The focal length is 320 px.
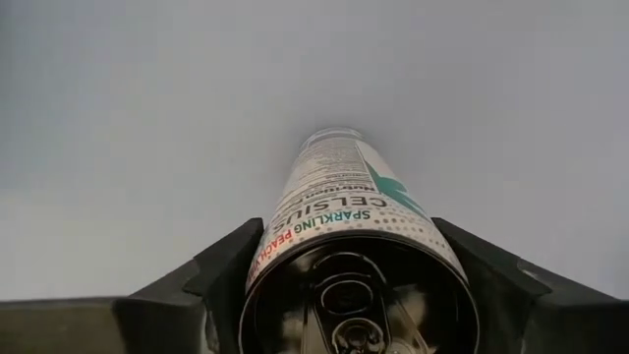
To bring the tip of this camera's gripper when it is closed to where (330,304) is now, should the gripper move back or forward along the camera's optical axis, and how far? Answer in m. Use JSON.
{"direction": "back", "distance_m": 0.038}

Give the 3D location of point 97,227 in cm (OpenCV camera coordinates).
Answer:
(-16.4, 3.5, 23.6)

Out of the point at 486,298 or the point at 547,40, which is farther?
the point at 547,40

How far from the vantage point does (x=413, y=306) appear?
0.072m

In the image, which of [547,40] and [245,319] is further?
[547,40]

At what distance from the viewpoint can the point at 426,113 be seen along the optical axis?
0.213m

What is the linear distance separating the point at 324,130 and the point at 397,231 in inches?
5.95

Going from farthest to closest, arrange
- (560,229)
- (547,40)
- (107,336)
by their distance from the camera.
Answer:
1. (560,229)
2. (547,40)
3. (107,336)

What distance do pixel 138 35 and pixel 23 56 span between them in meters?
0.076

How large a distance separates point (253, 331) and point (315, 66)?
0.169 meters

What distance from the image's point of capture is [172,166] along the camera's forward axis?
223 mm

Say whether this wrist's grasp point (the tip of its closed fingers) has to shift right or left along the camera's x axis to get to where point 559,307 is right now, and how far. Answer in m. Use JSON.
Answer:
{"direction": "right", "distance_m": 0.032}

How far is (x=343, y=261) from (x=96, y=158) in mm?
223

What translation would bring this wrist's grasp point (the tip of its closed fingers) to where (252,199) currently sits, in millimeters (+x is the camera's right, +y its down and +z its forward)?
(-57, -5, 120)

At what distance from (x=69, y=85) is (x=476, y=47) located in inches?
10.43

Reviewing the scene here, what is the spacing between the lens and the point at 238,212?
0.763 feet

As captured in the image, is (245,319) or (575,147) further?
(575,147)

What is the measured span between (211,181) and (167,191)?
0.033 meters

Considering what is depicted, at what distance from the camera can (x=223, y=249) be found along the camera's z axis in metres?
0.081

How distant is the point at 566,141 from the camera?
8.60 inches

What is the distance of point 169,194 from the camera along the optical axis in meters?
0.228

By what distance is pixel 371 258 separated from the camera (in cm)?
7.0

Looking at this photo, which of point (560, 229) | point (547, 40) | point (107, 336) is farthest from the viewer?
point (560, 229)

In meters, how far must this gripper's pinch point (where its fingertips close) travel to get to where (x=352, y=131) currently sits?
0.115

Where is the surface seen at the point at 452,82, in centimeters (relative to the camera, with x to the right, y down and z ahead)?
(8.8, -6.4, 20.7)

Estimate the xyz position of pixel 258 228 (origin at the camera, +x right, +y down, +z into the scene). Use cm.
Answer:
(-1.8, 1.5, 9.8)

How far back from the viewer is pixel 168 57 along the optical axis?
7.95 inches
